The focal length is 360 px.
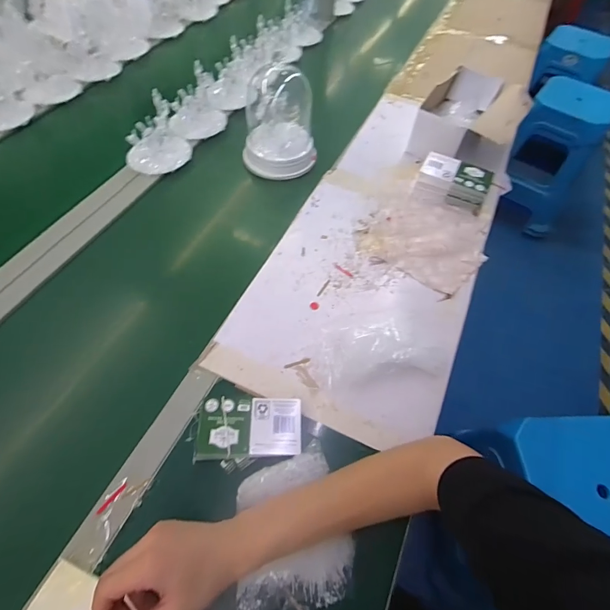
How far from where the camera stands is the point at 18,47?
90.5cm

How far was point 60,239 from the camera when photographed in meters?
0.638

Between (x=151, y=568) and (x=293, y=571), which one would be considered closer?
(x=151, y=568)

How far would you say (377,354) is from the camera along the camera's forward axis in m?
0.508

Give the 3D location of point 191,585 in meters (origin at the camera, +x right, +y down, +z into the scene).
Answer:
(-0.101, 0.251, 0.325)

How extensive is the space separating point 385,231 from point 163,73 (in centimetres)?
90.6

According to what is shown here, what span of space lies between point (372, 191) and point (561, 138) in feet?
4.129

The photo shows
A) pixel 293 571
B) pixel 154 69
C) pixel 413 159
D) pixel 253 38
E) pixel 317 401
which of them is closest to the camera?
pixel 293 571

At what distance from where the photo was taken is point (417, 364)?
0.526 meters

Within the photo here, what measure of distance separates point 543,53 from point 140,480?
2.413m

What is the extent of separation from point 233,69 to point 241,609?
38.78 inches

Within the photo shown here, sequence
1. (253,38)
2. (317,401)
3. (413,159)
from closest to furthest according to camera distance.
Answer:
1. (317,401)
2. (413,159)
3. (253,38)

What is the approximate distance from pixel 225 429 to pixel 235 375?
84mm

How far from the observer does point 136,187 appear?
28.80 inches

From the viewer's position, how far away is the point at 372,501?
39.5 cm

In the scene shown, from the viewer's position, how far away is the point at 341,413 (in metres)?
0.495

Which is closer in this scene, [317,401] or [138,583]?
[138,583]

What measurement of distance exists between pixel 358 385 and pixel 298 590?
0.778ft

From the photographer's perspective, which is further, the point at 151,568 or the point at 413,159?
the point at 413,159

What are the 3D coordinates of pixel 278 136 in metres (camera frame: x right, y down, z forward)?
(-0.053, -0.339, 0.734)

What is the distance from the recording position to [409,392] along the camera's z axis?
501mm

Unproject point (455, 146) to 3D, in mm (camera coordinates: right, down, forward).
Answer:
(308, -324, 743)

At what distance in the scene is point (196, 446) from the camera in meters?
0.451
